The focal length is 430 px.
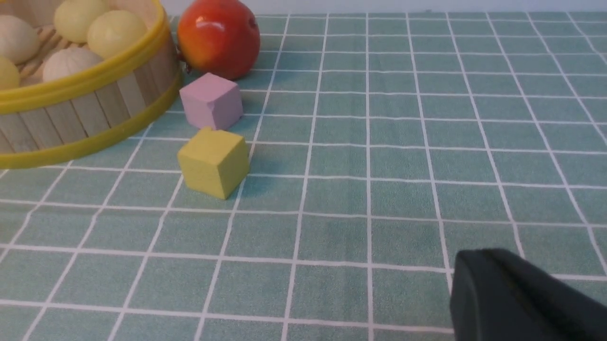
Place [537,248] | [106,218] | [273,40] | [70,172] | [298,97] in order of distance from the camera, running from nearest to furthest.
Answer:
[537,248] < [106,218] < [70,172] < [298,97] < [273,40]

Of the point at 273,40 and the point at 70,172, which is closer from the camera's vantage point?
the point at 70,172

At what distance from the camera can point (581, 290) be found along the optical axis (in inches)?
9.83

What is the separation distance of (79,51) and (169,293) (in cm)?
22.7

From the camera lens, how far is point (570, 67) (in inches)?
16.80

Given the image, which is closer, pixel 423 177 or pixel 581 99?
pixel 423 177

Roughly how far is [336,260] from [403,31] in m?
0.331

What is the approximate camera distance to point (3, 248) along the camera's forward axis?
0.297 metres

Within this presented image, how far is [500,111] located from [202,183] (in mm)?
263

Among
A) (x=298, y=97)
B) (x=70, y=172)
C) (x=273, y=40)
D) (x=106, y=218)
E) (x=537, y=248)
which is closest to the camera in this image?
(x=537, y=248)

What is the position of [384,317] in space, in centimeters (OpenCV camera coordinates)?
(4.1, 7.9, 24.6)

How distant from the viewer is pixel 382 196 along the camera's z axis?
0.314 m

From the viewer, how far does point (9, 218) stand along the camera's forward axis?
31.8cm

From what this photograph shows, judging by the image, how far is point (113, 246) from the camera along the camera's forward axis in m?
0.294

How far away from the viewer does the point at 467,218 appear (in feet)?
0.968

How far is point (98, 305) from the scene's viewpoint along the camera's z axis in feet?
0.860

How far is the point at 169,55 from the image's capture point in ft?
1.299

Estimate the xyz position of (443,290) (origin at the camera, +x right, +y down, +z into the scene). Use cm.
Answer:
(7.8, 6.7, 25.6)

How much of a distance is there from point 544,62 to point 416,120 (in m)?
0.167

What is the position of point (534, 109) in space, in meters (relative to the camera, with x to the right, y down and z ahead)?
(0.195, -0.061, 0.381)

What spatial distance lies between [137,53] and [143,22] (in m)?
0.074

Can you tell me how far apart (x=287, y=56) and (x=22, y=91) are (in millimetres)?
254
